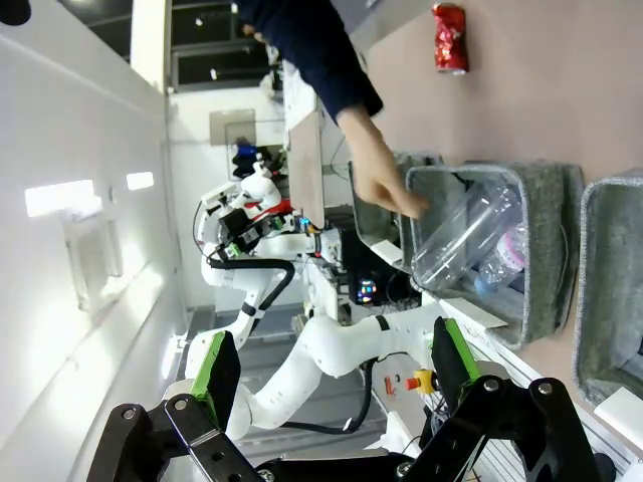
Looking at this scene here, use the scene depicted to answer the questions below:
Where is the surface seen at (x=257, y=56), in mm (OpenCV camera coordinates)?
(-1019, -2840, 4840)

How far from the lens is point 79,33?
2.082 meters

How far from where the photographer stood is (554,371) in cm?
40.7

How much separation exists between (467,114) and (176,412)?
0.582m

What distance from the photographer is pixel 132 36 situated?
12.682 ft

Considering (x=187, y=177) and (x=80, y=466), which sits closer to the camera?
(x=80, y=466)

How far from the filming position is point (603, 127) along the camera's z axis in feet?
0.942

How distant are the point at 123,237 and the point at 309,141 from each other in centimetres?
229.5

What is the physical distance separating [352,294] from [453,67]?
1.877m

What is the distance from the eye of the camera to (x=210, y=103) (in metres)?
4.849

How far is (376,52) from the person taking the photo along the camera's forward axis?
0.898m

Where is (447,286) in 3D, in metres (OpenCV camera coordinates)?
(0.206, 0.066, 0.596)

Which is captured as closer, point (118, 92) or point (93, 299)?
point (93, 299)

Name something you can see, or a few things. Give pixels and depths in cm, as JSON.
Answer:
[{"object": "red dented can", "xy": [449, 38], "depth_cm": 47.6}, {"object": "CAN basket", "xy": [608, 291], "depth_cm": 27.8}]

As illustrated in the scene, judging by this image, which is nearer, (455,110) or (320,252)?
(455,110)

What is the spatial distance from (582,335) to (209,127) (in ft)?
17.513

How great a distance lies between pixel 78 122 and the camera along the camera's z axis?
228.0 centimetres

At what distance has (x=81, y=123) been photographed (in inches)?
91.94
